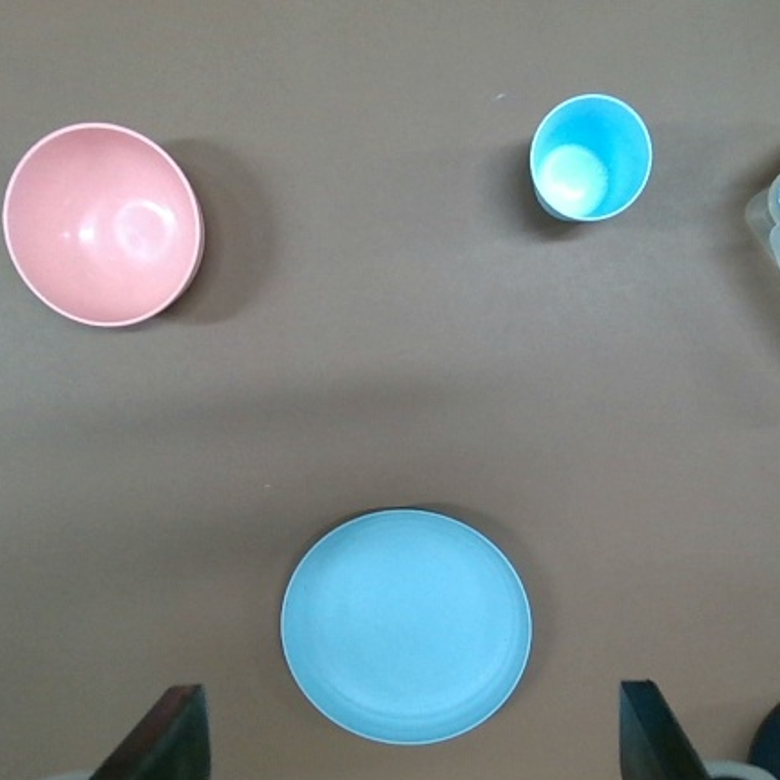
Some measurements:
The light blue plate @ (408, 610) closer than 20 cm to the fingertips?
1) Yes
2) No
2) No
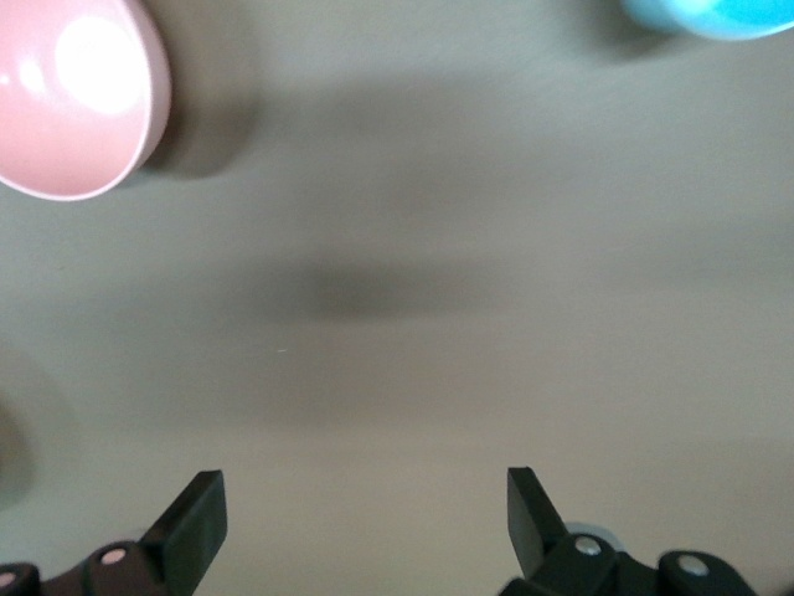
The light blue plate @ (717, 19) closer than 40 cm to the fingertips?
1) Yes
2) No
1) Yes
